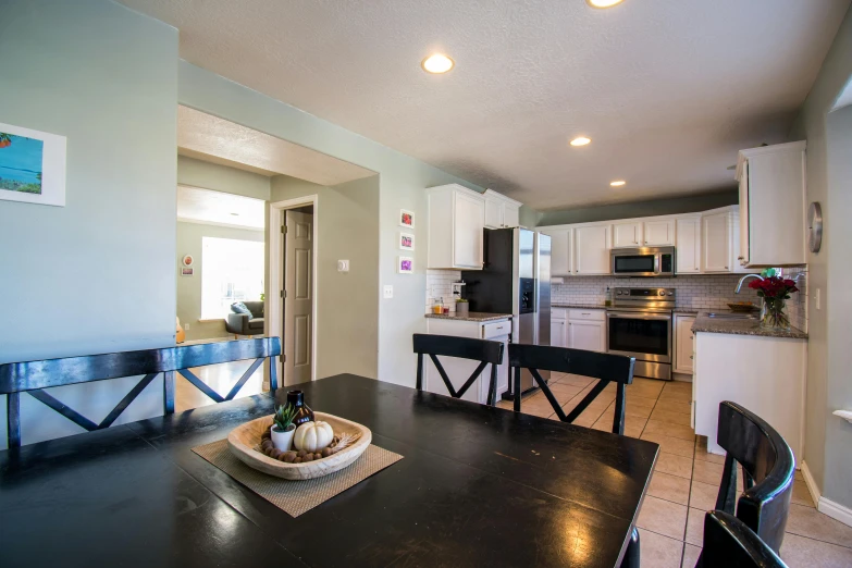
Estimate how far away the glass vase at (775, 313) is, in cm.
277.6
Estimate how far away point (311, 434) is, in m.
1.048
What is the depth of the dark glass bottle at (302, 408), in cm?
114.2
